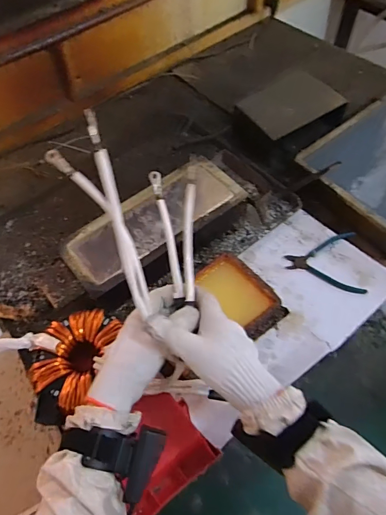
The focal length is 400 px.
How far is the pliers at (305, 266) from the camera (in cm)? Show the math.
Edges: (283, 256), (366, 292)
Real span parallel to the image plane ≈ 16.8 cm
Span in pixels = √((366 - 283)² + (292 - 256)²) = 90 px
Depth = focal length × real span / span in pixels = 400 × 16.8 / 90 = 74.7 cm
